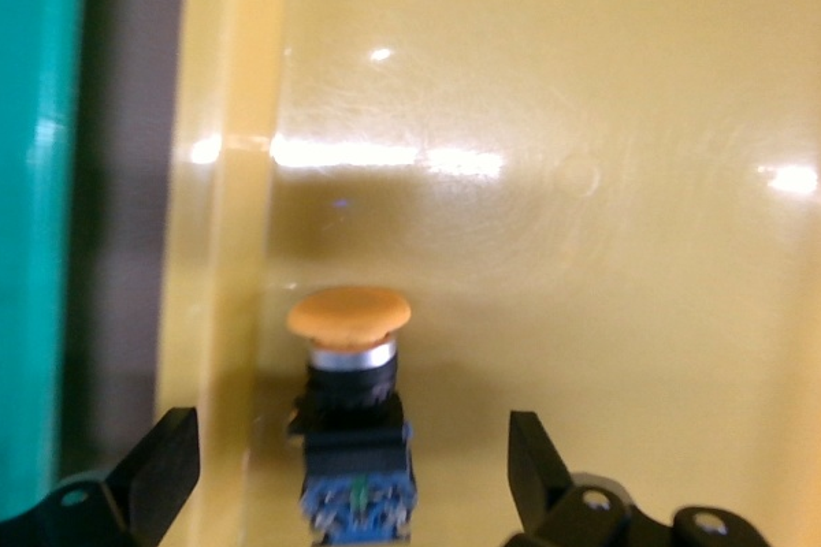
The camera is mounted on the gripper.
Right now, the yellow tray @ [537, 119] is 0.119 m from the gripper tips.
